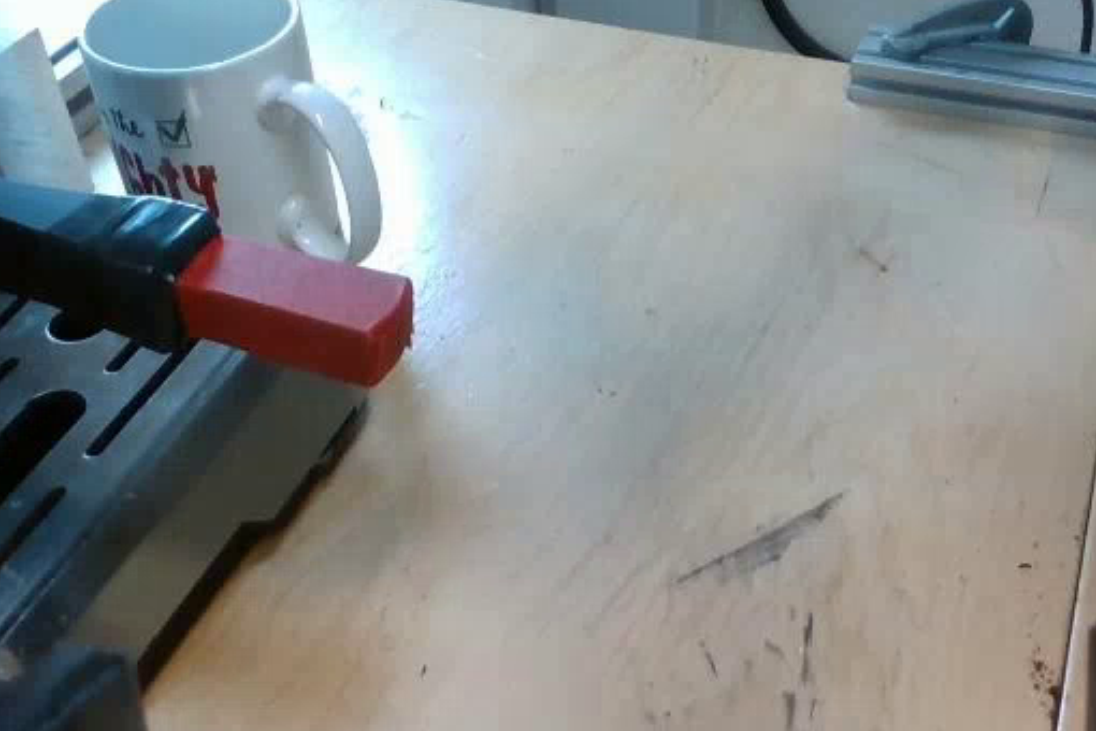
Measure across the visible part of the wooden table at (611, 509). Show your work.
Actual span ≈ 24.3 cm
Endpoints: (341, 467), (1076, 582)
Apparent span = √((1076 − 341)² + (582 − 467)²) = 744 px
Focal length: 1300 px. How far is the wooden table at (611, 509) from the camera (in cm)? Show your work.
Distance from the camera = focal length × actual span / apparent span = 1300 × 24.3 / 744 = 42.5 cm
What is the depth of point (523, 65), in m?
0.65
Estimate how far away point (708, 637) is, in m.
0.39
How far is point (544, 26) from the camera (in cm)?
67.9
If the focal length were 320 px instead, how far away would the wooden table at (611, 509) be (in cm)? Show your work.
Distance from the camera = focal length × actual span / apparent span = 320 × 24.3 / 744 = 10.5 cm
